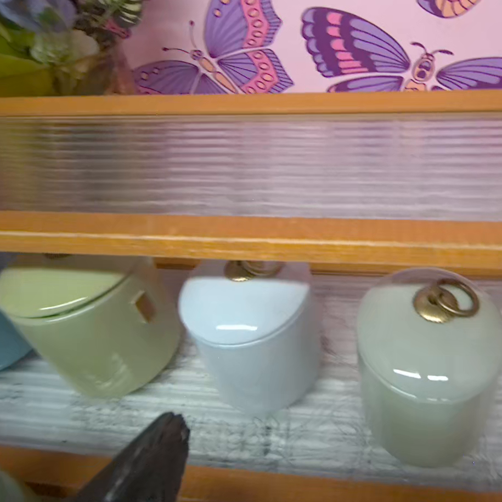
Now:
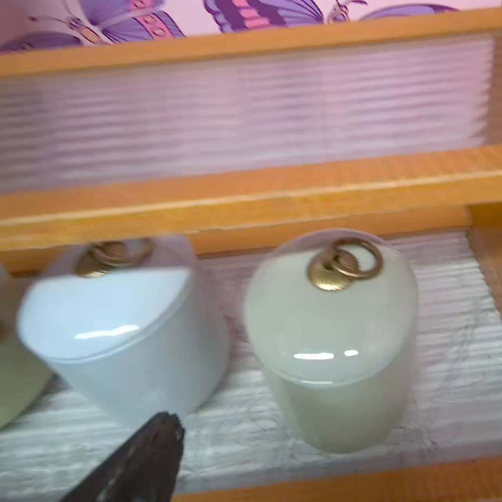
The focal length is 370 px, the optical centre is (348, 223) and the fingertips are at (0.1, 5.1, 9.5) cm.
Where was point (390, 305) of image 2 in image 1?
[483, 343]
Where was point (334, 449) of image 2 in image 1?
[412, 462]
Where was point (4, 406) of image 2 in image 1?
[140, 373]
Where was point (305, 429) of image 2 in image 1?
[388, 439]
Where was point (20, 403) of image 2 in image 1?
[151, 373]
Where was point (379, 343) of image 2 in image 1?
[469, 374]
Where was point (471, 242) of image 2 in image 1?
out of view
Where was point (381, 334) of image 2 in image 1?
[471, 367]
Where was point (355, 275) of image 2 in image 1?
[456, 312]
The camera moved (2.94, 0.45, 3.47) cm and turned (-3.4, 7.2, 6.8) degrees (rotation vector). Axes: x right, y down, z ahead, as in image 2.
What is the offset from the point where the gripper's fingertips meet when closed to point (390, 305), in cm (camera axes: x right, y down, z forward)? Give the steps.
Same point in image 1: (483, 343)
Lens distortion: small
Without the rotation = (483, 343) rotated by (3.4, -7.2, -6.8) degrees = (442, 302)
Shift in x = 442 - 390 = 52 px
Pixels from centre = 442 - 348 = 94 px
Depth = (focal length × move right - pixels from centre × move ahead) / shift = (370 × 2.94 - 94 × 3.47) / 52 = (1087.8 - 326.18) / 52 = 761.62 / 52 = 14.6 cm
Right of the camera ≈ 1.7 cm
Down from the camera ≈ 3.0 cm
Offset = (right, down, depth) - fingertips = (1.7, 3.0, 14.6) - (0.1, 5.1, 9.5) = (1.6, -2.1, 5.1) cm
Between the fingers? no
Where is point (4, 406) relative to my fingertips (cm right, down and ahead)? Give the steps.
Same point in image 1: (140, 373)
Lens distortion: small
Without the rotation = (140, 373) rotated by (3.4, -7.2, -6.8) degrees = (100, 386)
Shift in x = 100 - 4 = 96 px
Pixels from centre = 100 - 348 = -248 px
Depth = (focal length × move right - pixels from centre × move ahead) / shift = (370 × 2.94 - (-248) × 3.47) / 96 = (1087.8 - (-860.56)) / 96 = 1948.36 / 96 = 20.3 cm
Right of the camera ≈ -19.0 cm
Down from the camera ≈ 9.4 cm
Offset = (right, down, depth) - fingertips = (-19.0, 9.4, 20.3) - (0.1, 5.1, 9.5) = (-19.1, 4.3, 10.8) cm
Between the fingers? no
